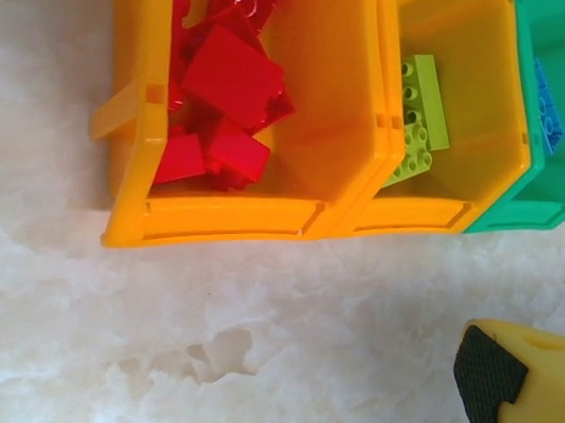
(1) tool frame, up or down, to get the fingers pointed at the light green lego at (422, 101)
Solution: Move down.
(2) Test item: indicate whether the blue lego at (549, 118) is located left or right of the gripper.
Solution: The blue lego at (549, 118)? right.
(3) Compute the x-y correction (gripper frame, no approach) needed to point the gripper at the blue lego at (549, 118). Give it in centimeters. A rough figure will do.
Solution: You'd move 24 cm right and 5 cm down.
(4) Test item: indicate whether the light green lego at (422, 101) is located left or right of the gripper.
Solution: The light green lego at (422, 101)? right.
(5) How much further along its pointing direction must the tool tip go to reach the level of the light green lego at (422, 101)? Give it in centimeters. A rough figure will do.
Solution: 23 cm.
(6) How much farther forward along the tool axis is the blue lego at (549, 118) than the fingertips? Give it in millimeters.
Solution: Approx. 254 mm.
